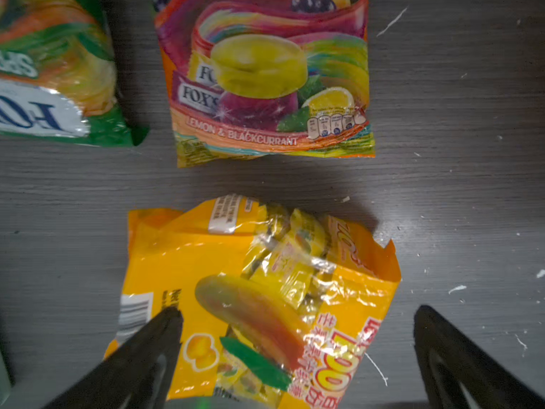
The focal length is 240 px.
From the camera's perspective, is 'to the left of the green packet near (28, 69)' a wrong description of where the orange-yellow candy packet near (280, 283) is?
yes
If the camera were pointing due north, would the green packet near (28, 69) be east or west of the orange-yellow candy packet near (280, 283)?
west
